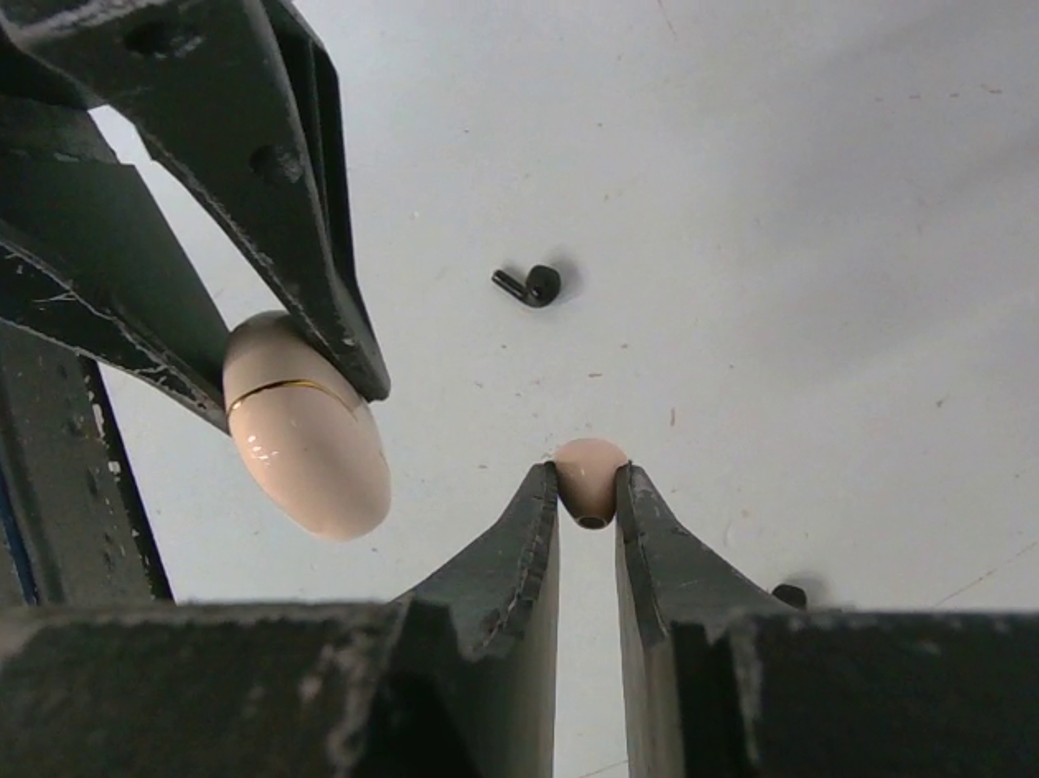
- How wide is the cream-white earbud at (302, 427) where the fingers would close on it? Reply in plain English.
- Close to 0.026 m.
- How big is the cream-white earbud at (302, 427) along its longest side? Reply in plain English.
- Roughly 0.049 m at its longest.
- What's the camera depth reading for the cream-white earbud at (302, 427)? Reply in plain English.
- 0.139 m, roughly.
